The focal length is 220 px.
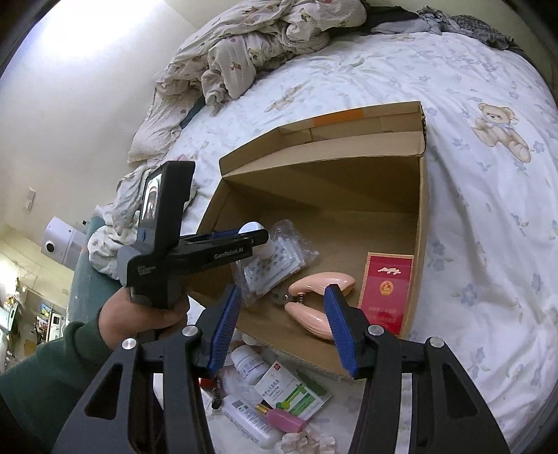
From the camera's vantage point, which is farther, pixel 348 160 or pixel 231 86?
pixel 231 86

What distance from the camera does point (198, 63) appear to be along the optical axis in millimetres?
845

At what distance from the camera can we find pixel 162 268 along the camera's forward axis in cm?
15.4

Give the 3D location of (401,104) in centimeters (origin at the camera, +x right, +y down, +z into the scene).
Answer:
(18.8, -19.7, 24.9)

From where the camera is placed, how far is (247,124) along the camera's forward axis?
0.606m

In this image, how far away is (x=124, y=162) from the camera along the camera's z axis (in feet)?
3.876

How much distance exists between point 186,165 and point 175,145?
119.1 cm

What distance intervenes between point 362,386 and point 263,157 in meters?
0.382

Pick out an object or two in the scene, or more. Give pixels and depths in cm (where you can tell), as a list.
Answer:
- pink hand grip (317, 283): 23.9 cm
- red booklet (387, 290): 19.3 cm
- pink tube (286, 419)
- green sleeve (49, 367)
- white round-capped bottle (252, 229)
- white floral sheet (488, 210)

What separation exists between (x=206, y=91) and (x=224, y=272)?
1.028 meters

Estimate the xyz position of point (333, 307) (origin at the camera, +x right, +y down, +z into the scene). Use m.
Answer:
(0.027, 0.038, 0.101)

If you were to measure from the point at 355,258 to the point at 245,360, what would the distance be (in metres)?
0.187

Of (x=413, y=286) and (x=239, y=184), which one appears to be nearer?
(x=413, y=286)

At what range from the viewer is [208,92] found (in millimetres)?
865

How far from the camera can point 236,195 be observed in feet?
1.124

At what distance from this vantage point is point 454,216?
182mm

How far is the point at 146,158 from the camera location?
1.155m

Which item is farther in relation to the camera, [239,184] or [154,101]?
[154,101]
